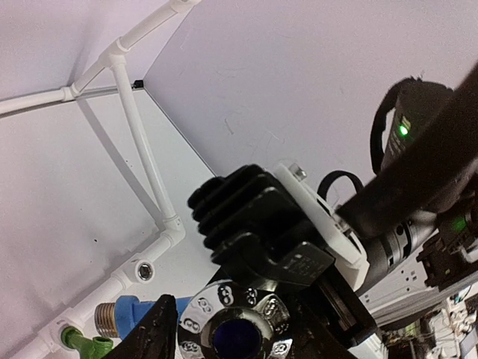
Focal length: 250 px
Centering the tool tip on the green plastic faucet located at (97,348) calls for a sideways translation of 125 mm left.
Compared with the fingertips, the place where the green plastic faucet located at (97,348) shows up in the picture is lower.
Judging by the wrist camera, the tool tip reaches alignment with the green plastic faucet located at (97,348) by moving down.
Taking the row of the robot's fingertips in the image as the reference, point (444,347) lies below it.
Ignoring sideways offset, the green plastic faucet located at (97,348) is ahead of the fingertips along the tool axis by 26 mm.
